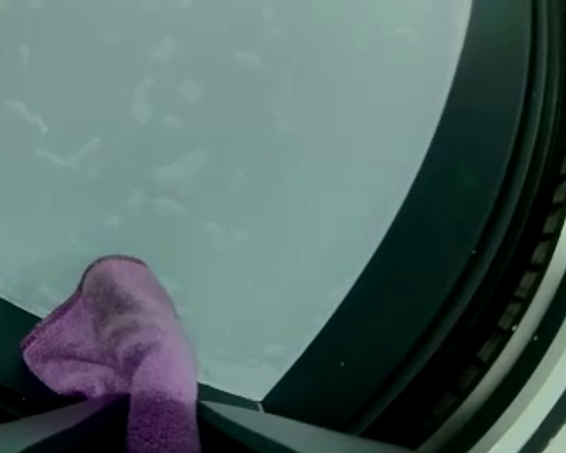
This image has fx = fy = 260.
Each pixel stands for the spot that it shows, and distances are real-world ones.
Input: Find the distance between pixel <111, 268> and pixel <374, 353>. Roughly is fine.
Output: 135 mm
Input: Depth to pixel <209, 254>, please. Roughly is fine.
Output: 126 mm
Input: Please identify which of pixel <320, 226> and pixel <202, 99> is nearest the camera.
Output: Pixel <202, 99>
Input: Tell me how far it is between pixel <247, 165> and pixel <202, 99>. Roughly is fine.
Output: 37 mm
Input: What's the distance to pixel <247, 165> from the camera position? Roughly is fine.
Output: 127 mm
